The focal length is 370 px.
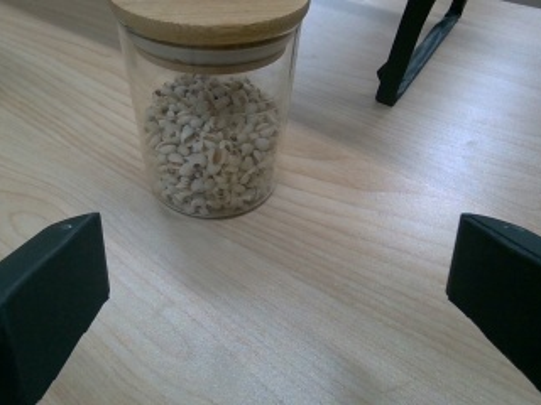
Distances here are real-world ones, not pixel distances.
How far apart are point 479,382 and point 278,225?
3.89 inches

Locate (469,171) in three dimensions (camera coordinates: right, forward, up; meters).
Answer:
(0.114, 0.219, 0.018)

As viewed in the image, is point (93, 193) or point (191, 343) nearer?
point (191, 343)

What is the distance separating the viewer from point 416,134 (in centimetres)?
24.4

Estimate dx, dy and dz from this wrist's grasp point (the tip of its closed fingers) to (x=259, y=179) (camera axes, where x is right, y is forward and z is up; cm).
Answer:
(-0.7, 6.1, 1.7)

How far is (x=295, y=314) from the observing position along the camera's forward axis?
0.483ft

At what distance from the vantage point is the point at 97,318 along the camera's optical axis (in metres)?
0.138

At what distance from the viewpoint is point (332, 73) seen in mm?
294

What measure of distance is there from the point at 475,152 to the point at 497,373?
13.9 centimetres

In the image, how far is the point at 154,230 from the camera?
6.71 inches

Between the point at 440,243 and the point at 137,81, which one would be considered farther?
the point at 440,243

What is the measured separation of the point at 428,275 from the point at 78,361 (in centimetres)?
14.5

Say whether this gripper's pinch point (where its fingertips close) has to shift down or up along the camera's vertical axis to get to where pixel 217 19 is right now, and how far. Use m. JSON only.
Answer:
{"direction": "up", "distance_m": 0.065}

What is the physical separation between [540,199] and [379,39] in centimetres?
20.9

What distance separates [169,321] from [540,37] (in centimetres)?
42.0

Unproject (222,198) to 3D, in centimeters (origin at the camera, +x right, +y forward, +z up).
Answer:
(-2.3, 17.0, 0.2)

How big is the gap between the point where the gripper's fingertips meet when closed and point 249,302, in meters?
0.051

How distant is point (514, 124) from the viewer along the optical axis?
0.258 meters

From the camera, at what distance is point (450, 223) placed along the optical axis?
7.45 inches

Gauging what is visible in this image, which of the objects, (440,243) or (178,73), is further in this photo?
(440,243)

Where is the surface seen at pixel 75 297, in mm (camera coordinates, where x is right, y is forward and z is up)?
(-40, 72, -20)

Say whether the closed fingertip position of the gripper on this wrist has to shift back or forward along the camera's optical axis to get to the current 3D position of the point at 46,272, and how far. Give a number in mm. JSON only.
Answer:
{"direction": "back", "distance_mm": 50}

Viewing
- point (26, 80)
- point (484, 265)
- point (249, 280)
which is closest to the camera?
point (484, 265)

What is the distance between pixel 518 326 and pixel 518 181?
0.168 m

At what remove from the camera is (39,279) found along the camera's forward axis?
0.061 metres

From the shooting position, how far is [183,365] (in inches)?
5.09

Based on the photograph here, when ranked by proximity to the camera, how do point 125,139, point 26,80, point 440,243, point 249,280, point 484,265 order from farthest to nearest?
point 26,80, point 125,139, point 440,243, point 249,280, point 484,265
